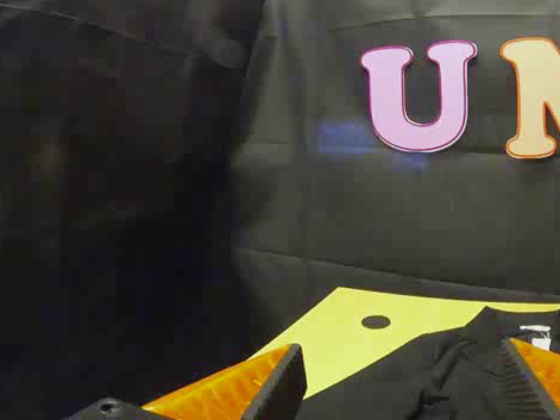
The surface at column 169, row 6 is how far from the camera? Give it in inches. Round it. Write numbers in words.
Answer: Twenty-nine inches.
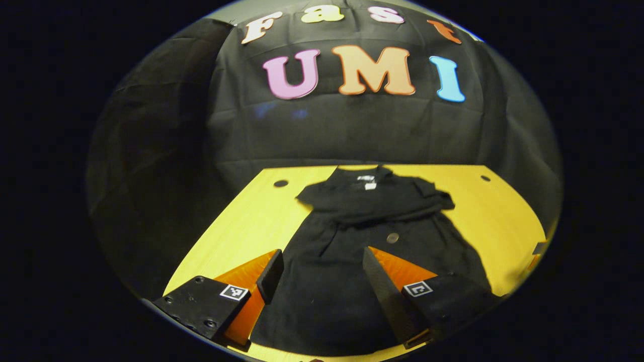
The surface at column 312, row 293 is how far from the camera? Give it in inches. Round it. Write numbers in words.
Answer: Seven inches.
